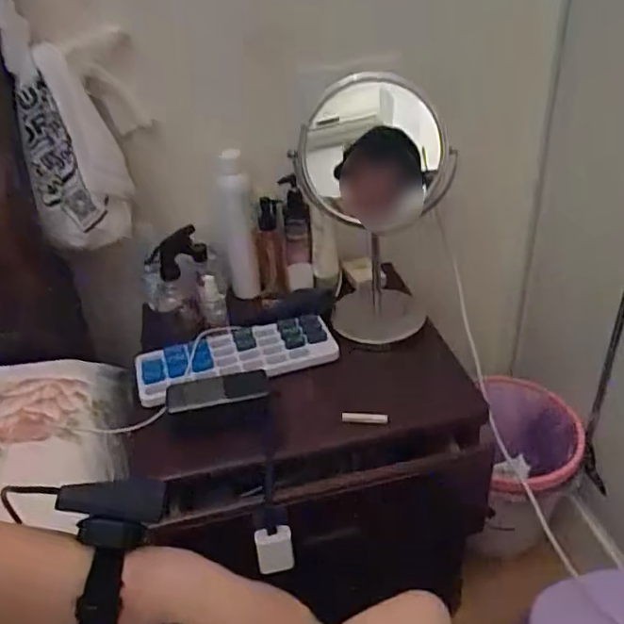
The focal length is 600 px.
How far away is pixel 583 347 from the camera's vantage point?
1.516 metres

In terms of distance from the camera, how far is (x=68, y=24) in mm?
831

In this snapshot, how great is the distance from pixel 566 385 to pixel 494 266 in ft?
1.551

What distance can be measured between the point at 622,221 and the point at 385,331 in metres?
0.604

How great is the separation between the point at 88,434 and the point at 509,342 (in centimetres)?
114.9

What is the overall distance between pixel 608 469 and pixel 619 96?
63.8 centimetres

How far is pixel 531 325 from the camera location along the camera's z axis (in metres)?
1.513

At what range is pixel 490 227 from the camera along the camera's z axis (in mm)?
1251

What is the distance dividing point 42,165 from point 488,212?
2.626 ft

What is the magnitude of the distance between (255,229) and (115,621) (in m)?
0.647

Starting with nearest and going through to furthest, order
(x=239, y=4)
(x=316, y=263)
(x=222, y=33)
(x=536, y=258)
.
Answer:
(x=239, y=4) < (x=222, y=33) < (x=316, y=263) < (x=536, y=258)

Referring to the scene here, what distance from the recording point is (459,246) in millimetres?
1359

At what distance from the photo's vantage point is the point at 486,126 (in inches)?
33.07

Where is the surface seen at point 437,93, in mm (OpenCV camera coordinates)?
(147, -255, 702)

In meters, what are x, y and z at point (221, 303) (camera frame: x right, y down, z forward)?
(-0.139, -0.014, 0.919)

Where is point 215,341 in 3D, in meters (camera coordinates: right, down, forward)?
(-0.145, 0.045, 0.903)

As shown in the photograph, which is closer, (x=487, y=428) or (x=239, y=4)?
(x=239, y=4)

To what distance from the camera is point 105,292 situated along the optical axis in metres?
1.027

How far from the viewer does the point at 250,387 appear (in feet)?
2.526

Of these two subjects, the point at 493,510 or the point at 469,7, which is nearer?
the point at 469,7

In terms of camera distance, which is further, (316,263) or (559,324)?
(559,324)

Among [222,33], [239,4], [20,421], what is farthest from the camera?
[20,421]

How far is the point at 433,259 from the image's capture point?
4.713 feet
